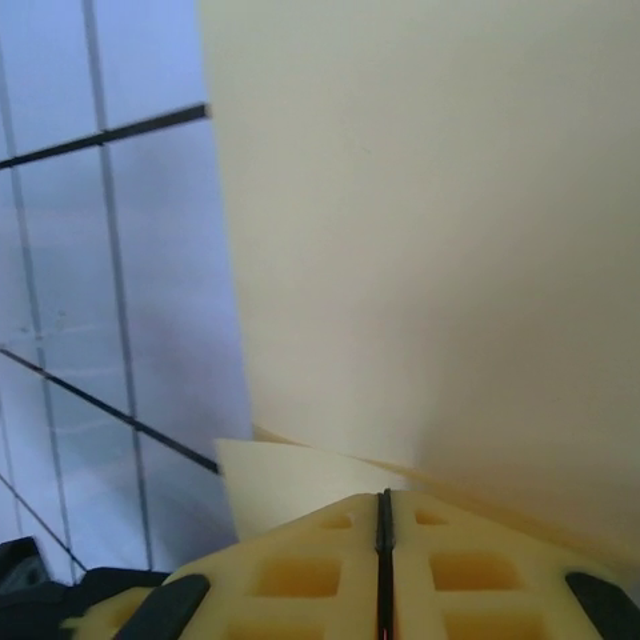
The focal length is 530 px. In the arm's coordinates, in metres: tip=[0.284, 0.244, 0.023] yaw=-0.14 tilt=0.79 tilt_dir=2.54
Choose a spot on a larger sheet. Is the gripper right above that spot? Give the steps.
Larger sheet: at (482, 240)
Where the gripper would land: (430, 494)
Error right in the image ≈ 0.012 m
Error up in the image ≈ 0.048 m
Image right, in the arm's axes = (cos(yaw), sin(yaw)) = (cos(-0.14), sin(-0.14)) = (0.990, -0.140)
Image up, in the arm's axes = (-sin(yaw), cos(yaw)) = (0.140, 0.990)
Move = error right * image right + error up * image up = 0.012 * (0.990, -0.140) + 0.048 * (0.140, 0.990) = (0.019, 0.046) m
New position = tip + move = (0.284, 0.244) + (0.019, 0.046) = (0.303, 0.290) m
Length of the move = sqrt(0.019^2 + 0.046^2) = 0.050 m
Lined up (within 0.02 m)? 0.050 >= 0.02, so no
